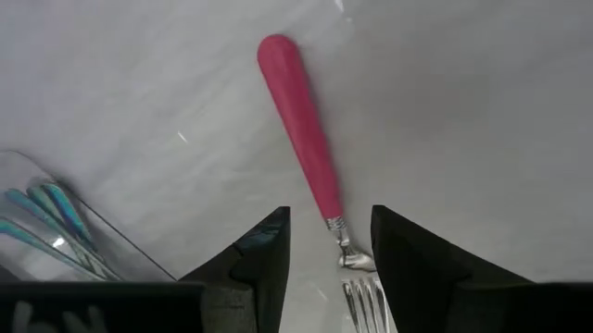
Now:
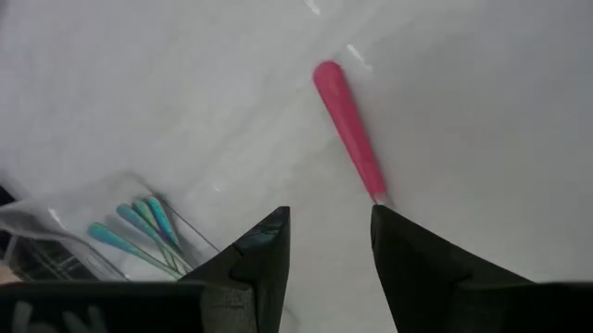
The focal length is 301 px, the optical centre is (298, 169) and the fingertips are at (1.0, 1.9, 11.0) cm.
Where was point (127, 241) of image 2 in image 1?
[30, 234]
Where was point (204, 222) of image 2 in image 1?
[121, 217]
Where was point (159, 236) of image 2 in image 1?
[65, 230]
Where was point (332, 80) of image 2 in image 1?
[282, 63]
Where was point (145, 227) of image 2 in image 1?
[44, 218]
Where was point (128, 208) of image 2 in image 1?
[21, 195]
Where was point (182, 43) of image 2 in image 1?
out of view
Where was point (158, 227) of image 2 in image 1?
[64, 219]
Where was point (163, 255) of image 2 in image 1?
[75, 253]
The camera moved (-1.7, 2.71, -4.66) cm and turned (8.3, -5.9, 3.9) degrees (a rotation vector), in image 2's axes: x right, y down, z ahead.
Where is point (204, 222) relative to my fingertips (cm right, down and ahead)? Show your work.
In image 1: (121, 217)
Lens distortion: small
With the camera's turn undone = (121, 217) rotated by (-8.3, 5.9, -3.9) degrees = (160, 270)
Disparity in y = 270 - 222 = 48 px
Pixels from centre = 270 - 169 = 101 px
Depth = (focal length * move down - pixels from centre * move ahead) / disparity = (301 * 2.71 - 101 * (-4.66)) / 48 = (815.71 - (-470.66)) / 48 = 1286.37 / 48 = 26.8 cm
Right of the camera = (x - centre x) * depth / focal length = (204 - 298) * 26.8 / 301 = -8.4 cm
Down from the camera = (y - centre y) * depth / focal length = (222 - 169) * 26.8 / 301 = 4.7 cm
From the fingertips = (right, down, depth) - fingertips = (-8.4, 4.7, 26.8) - (1.0, 1.9, 11.0) = (-9.4, 2.8, 15.8) cm
Would closing now pinch that exact spot? no
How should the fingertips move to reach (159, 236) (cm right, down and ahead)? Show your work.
In image 1: (65, 230)
Lens distortion: small
With the camera's turn undone = (65, 230) rotated by (-8.3, 5.9, -3.9) degrees = (108, 286)
Disparity in x = 108 - 159 = -51 px
Pixels from centre = 108 - 298 = -190 px
Depth = (focal length * move right - pixels from centre * move ahead) / disparity = (301 * (-1.7) - (-190) * (-4.66)) / (-51) = (-511.7 - 885.4) / (-51) = -1397.1 / (-51) = 27.4 cm
Right of the camera = (x - centre x) * depth / focal length = (159 - 298) * 27.4 / 301 = -12.7 cm
Down from the camera = (y - centre y) * depth / focal length = (236 - 169) * 27.4 / 301 = 6.1 cm
From the fingertips = (right, down, depth) - fingertips = (-12.7, 6.1, 27.4) - (1.0, 1.9, 11.0) = (-13.7, 4.2, 16.4) cm
Would closing now pinch that exact spot? no
